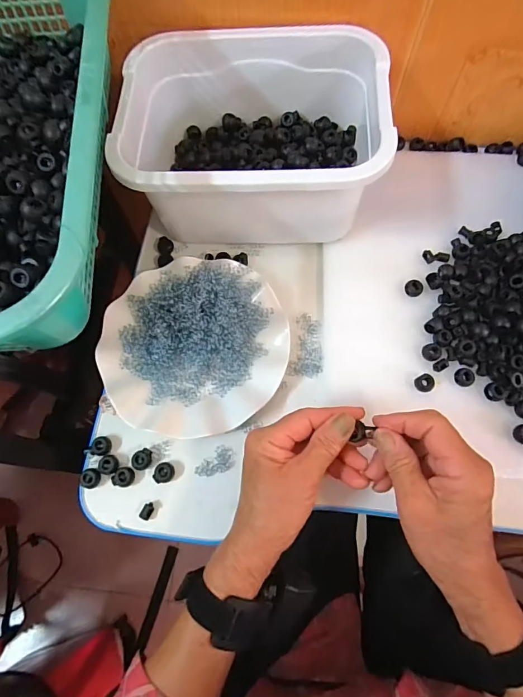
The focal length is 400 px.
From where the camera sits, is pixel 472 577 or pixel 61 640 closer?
pixel 472 577

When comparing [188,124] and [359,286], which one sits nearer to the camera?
[359,286]

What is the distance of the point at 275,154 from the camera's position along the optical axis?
432 millimetres

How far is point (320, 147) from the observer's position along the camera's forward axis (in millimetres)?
431

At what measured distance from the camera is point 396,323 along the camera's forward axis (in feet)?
1.356

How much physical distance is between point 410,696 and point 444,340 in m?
0.305

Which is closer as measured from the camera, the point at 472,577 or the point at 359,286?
the point at 472,577

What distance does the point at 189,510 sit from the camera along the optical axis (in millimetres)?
362

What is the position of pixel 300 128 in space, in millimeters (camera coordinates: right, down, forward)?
(43, -244, 444)

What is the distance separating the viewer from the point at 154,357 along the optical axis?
1.265 ft

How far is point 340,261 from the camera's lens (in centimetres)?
44.4

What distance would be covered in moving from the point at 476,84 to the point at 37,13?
0.457 meters

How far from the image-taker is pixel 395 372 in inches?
15.53

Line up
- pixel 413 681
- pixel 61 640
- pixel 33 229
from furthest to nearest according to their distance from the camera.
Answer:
pixel 61 640, pixel 413 681, pixel 33 229

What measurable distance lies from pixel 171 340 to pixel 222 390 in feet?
0.228

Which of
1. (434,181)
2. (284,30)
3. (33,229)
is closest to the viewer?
(33,229)

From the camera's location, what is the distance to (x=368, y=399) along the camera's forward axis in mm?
390

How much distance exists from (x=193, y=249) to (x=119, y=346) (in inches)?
5.50

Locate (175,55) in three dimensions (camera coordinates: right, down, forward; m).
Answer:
(-0.087, -0.296, 0.405)

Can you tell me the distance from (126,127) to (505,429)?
448 mm

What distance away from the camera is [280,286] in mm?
439

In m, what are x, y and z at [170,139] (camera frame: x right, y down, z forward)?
(-0.109, -0.248, 0.476)

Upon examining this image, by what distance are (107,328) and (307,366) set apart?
0.205 m
